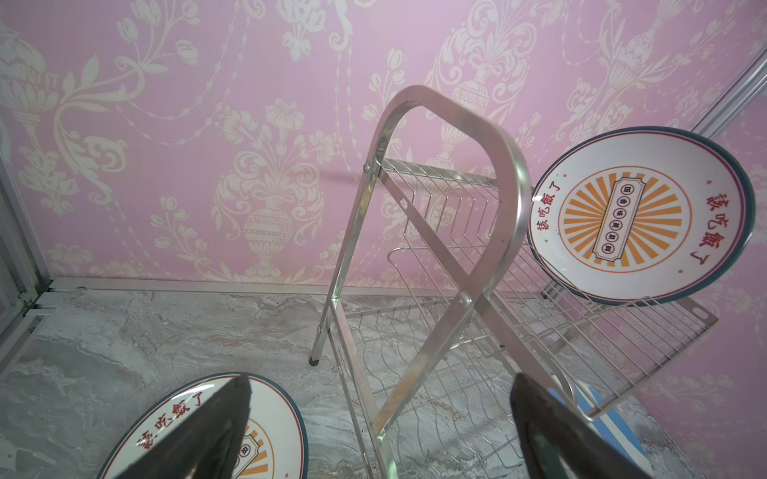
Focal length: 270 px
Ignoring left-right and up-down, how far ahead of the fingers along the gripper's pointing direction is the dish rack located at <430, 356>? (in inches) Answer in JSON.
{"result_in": 2.7}

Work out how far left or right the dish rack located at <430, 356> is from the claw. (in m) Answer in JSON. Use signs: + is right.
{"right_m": 0.034}

